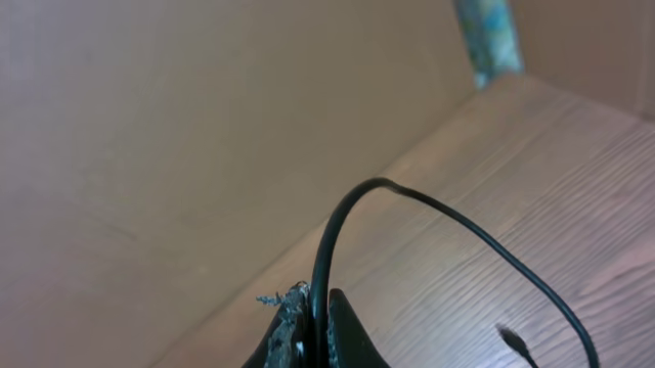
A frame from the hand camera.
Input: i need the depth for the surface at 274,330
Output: 6.8 cm
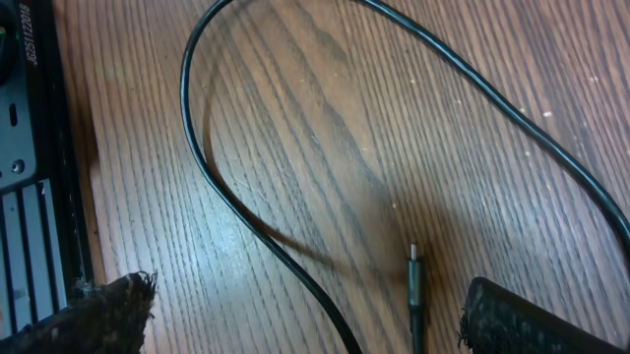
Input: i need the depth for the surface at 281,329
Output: 17.8 cm
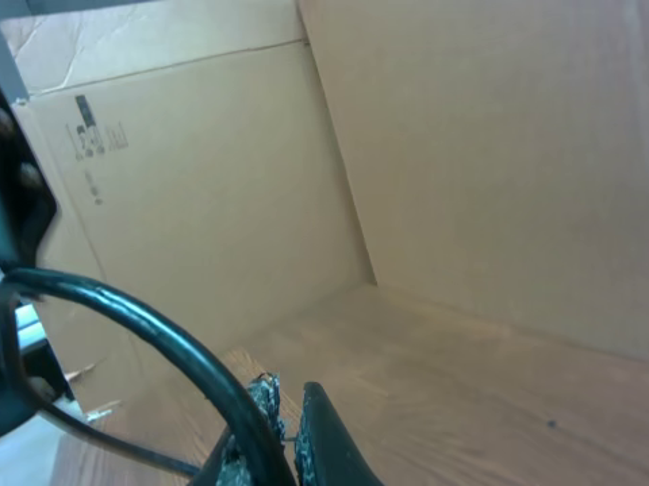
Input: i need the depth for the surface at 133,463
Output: 72.8 cm
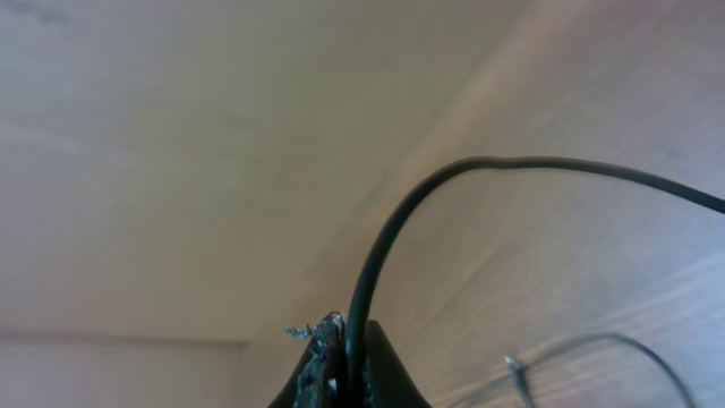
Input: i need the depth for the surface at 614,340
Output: 34.1 cm
